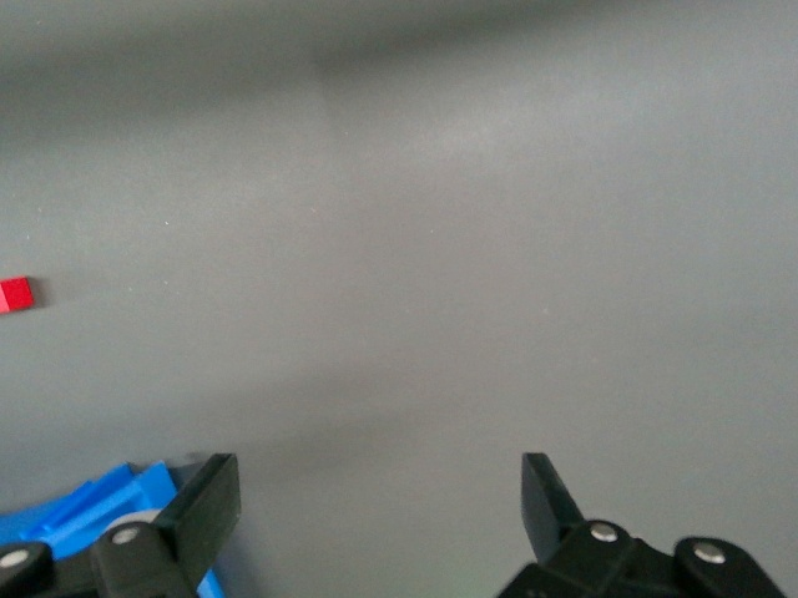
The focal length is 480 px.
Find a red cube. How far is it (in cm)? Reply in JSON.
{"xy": [14, 294], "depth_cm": 56.6}
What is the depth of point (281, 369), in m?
0.59
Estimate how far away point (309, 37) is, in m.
0.53
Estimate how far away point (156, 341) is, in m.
0.59
